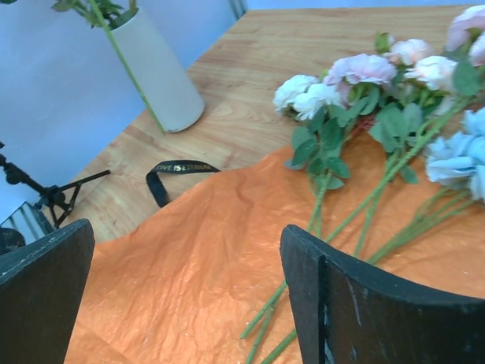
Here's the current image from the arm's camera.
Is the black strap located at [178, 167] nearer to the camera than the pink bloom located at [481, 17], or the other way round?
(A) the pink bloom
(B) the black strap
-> (A) the pink bloom
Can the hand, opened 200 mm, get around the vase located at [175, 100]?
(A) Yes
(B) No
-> (A) Yes
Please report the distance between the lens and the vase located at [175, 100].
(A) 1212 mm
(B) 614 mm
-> (B) 614 mm
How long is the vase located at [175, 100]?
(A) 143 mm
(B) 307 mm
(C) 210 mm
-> (C) 210 mm
